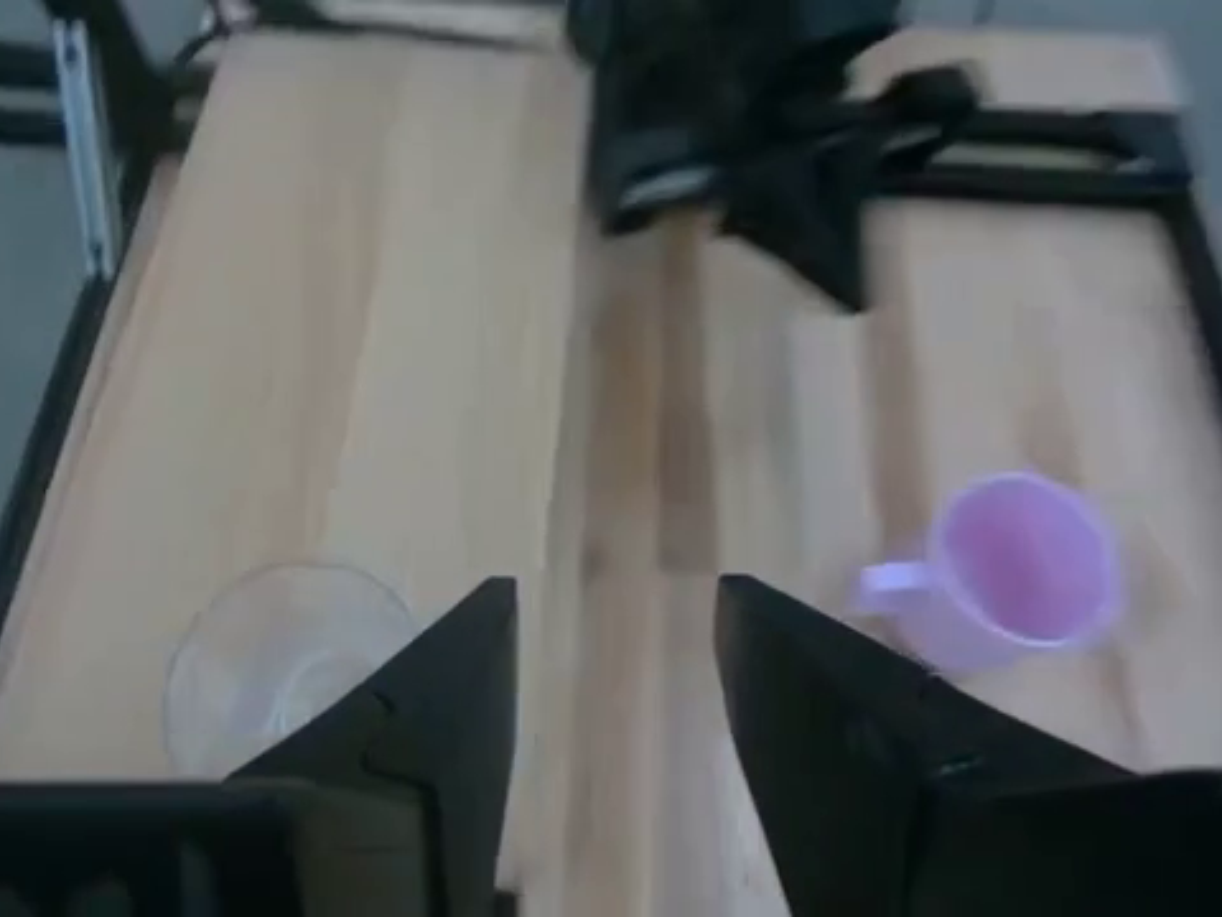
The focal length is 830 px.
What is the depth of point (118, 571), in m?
0.320
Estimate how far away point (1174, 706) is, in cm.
44.8
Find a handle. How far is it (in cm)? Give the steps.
Pixel: (887, 582)
Opposite edges: (859, 589), (927, 589)
Apparent size = 927 − 859 = 68 px
True size ≈ 3.4 cm
Distance = focal length × true size / apparent size = 830 × 3.4 / 68 = 41.5 cm
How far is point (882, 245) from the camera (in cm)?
57.6
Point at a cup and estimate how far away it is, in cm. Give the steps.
Pixel: (1006, 594)
Opposite edges: (965, 487), (1005, 664)
Apparent size = √((1005 − 965)² + (664 − 487)²) = 181 px
True size ≈ 8.5 cm
Distance = focal length × true size / apparent size = 830 × 8.5 / 181 = 39.0 cm
